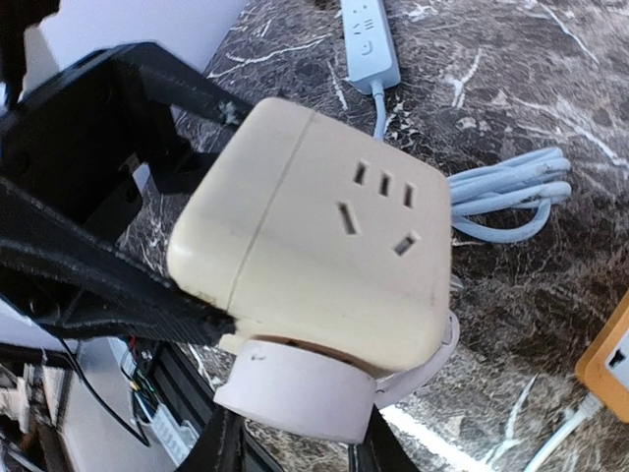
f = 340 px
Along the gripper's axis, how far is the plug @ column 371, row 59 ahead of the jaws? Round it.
26cm
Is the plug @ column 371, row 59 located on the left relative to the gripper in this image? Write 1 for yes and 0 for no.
0
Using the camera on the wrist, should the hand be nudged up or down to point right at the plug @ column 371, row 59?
up
